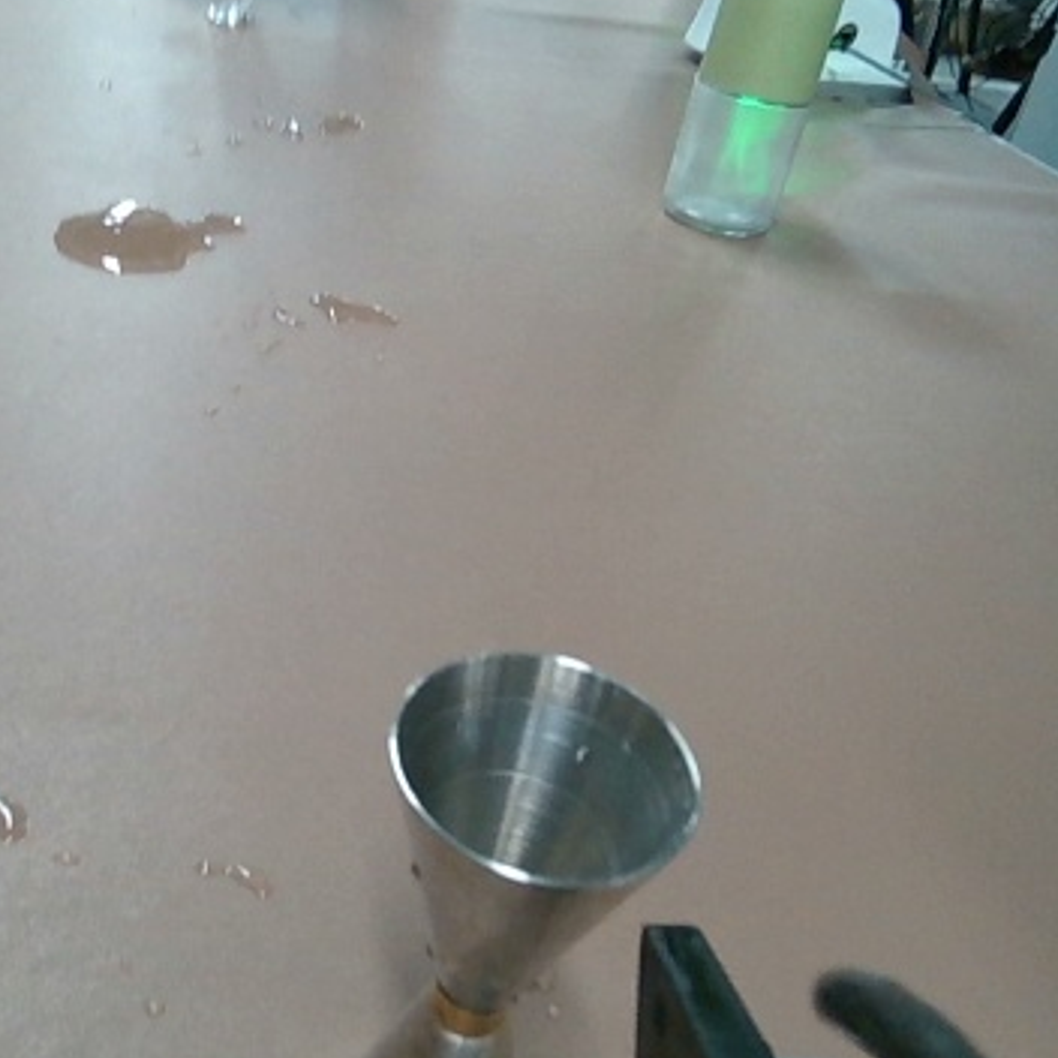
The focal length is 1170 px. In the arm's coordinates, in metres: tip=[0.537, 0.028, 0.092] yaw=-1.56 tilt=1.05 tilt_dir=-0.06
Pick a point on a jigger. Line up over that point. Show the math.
Jigger: pixel (521, 957)
Spot straight below the gripper: below the image
Error right in the image ≈ 0.036 m
Error up in the image ≈ 0.014 m
Image right, in the arm's axes = (cos(yaw), sin(yaw)) = (cos(-1.56), sin(-1.56)) = (0.011, -1.000)
Image up, in the arm's axes = (-sin(yaw), cos(yaw)) = (1.000, 0.011)
Move = error right * image right + error up * image up = 0.036 * (0.011, -1.000) + 0.014 * (1.000, 0.011) = (0.014, -0.036) m
New position = tip + move = (0.537, 0.028) + (0.014, -0.036) = (0.551, -0.008) m
Length of the move = sqrt(0.014^2 + (-0.036)^2) = 0.039 m
Lined up to begin with (within 0.02 m)? 0.039 >= 0.02, so no
